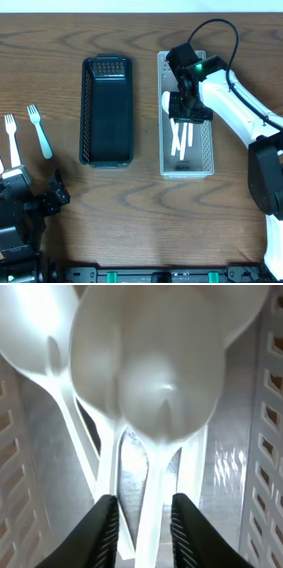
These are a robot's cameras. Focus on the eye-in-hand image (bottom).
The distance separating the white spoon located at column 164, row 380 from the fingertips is 5cm.
